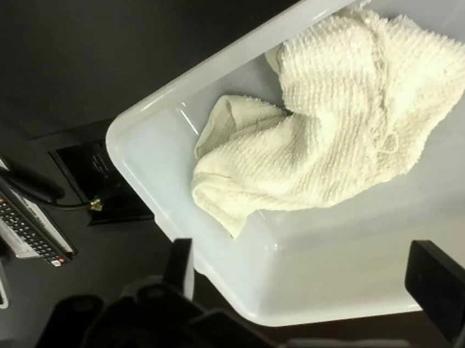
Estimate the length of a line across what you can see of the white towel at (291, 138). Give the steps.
Real size: about 23.6 cm
Edge pixels: (192, 196), (458, 41)
Apparent size = sqrt((458 - 192)^2 + (196 - 41)^2) = 308 px
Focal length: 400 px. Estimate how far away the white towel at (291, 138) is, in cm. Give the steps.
Depth = focal length * real size / apparent size = 400 * 23.6 / 308 = 30.6 cm
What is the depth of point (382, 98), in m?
0.279
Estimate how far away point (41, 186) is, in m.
0.542
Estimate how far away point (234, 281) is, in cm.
43.2
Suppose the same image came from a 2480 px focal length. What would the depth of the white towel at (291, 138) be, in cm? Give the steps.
Depth = focal length * real size / apparent size = 2480 * 23.6 / 308 = 190.0 cm
